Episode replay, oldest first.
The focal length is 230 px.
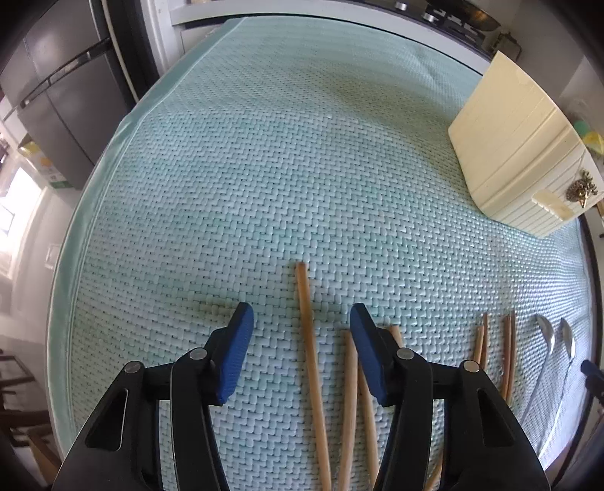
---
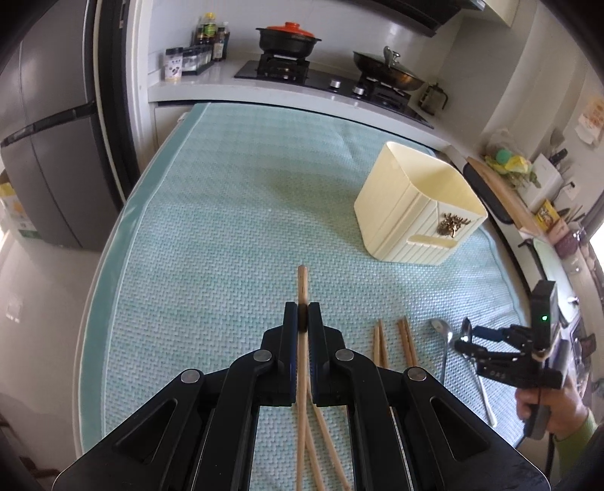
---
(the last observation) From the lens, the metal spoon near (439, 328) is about eleven inches away.
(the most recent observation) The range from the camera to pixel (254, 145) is seventeen inches.
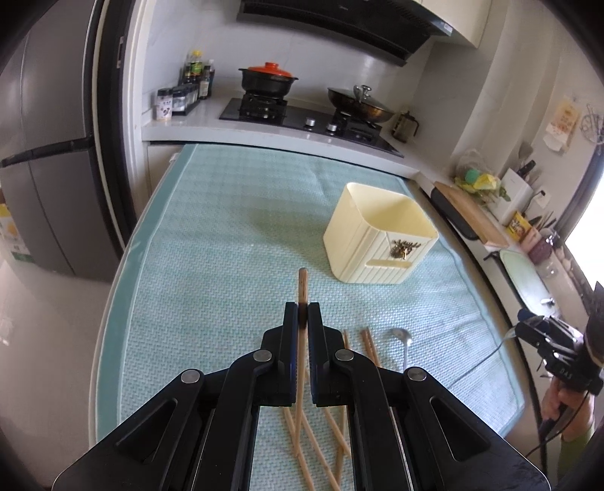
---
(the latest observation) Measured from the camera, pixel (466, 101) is twenty-eight inches away.
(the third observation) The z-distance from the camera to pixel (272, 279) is fourteen inches.
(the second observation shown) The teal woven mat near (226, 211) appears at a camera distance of twelve inches.
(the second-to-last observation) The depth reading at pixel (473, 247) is sixteen inches.
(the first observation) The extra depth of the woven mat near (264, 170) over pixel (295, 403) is two inches.
